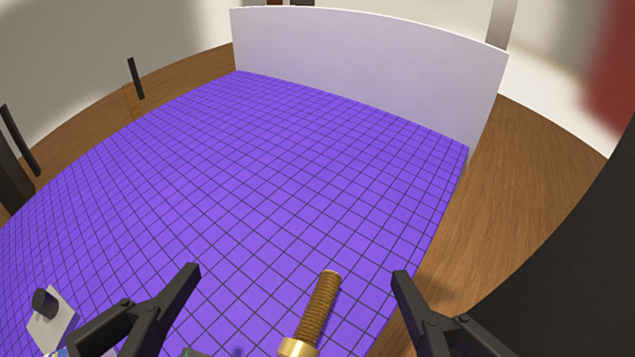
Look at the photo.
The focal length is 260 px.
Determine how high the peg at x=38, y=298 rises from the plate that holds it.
25 mm
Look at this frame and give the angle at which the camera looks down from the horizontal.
42°
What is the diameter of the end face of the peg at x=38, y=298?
29 mm
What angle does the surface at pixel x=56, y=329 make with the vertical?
90°
